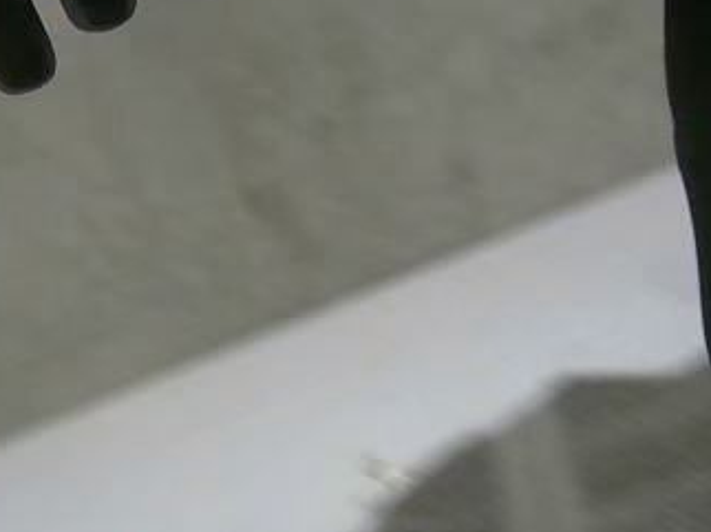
1. Report the depth value at the surface at x=467, y=239. A rough figure will do. Answer in a sentence.
From the lens, the surface at x=467, y=239 is about 80 cm away.
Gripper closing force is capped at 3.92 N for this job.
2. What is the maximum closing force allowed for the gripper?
3.92 N
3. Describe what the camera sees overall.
The view is blurry, with a smooth white surface running diagonally across it and a mottled grey-beige area beyond. A dark grey, cloth-like item with a lighter stripe lies at the lower right. Black gripper parts show at the top left and along the right edge.
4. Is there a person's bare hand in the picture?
No, no bare hand is visible.
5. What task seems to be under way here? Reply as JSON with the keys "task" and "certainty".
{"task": "possibly handling a cloth-like item on a white surface", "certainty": "low"}
